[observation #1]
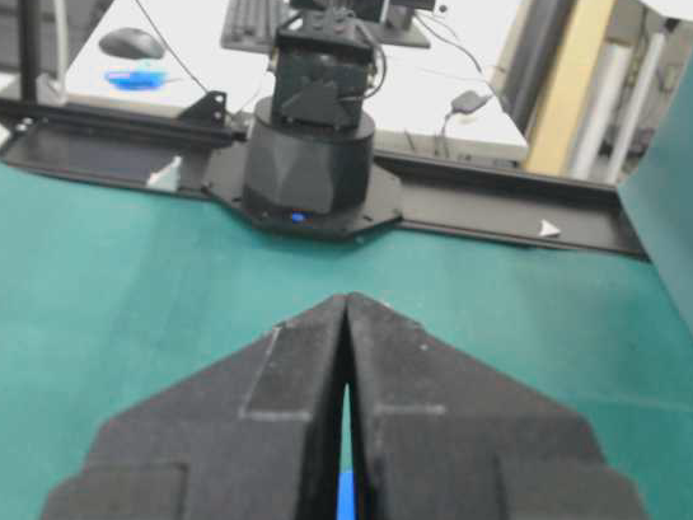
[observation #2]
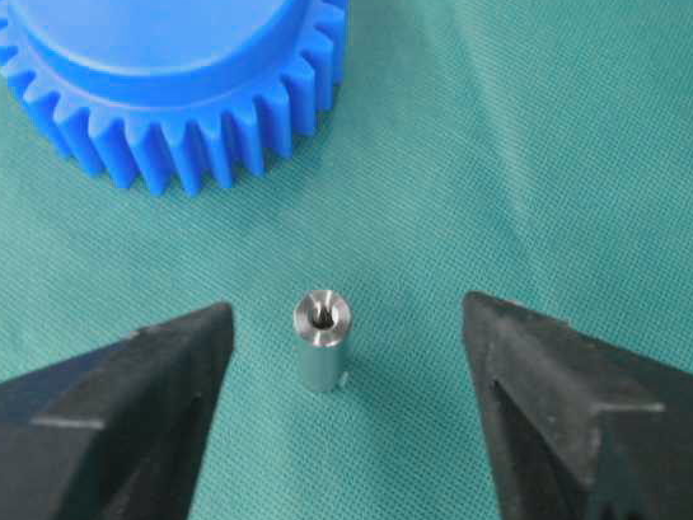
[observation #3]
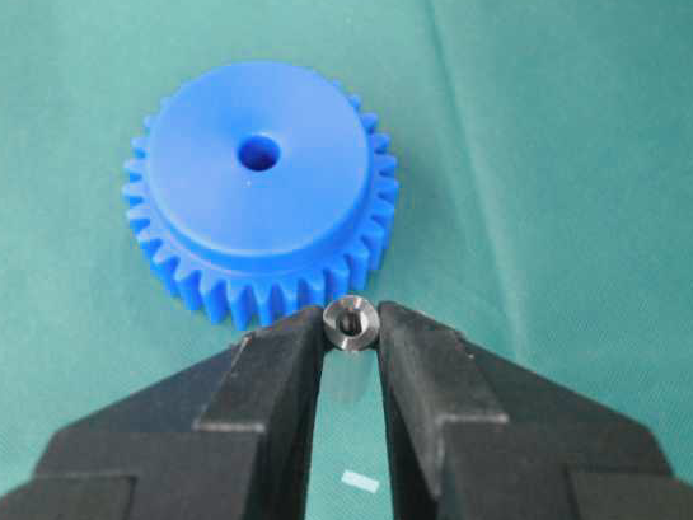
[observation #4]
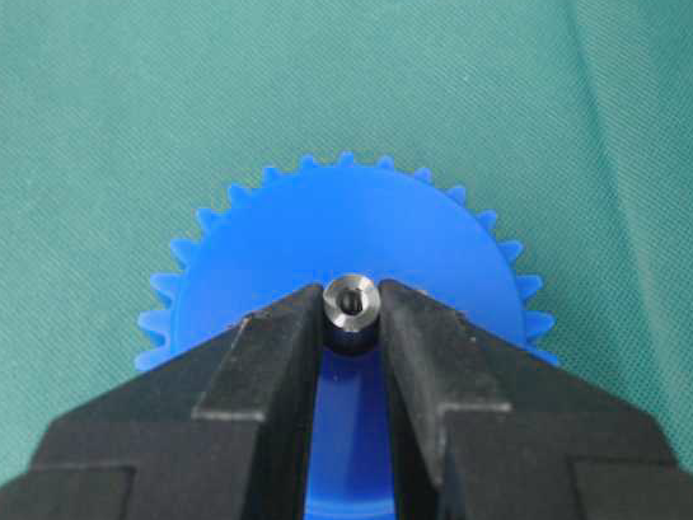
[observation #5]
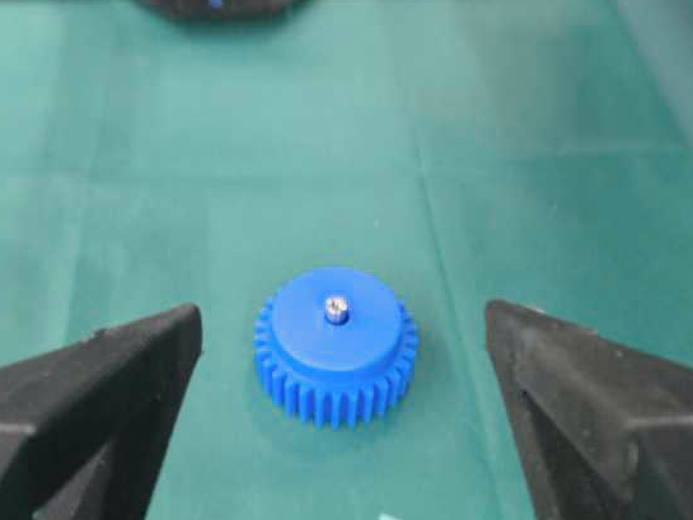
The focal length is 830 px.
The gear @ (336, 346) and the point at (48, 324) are 6.8 in apart.
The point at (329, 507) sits 16.3 in from the camera.
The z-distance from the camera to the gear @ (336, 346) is 17.0 in.
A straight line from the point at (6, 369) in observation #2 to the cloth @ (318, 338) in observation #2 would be 3.4 in long.
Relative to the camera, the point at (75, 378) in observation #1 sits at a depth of 21.5 in.
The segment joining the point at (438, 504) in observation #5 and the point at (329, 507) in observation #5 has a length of 2.2 in.
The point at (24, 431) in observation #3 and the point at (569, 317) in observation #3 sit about 7.2 in from each other.
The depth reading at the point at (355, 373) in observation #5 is 16.8 in.
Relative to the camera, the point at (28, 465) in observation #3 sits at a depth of 10.2 in.
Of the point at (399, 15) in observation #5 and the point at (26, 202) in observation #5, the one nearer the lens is the point at (26, 202) in observation #5.
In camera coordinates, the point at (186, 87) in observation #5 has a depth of 24.4 in.
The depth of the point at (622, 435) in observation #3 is 3.4 in.
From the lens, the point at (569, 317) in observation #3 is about 11.1 in away.
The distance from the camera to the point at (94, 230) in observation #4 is 7.7 in.
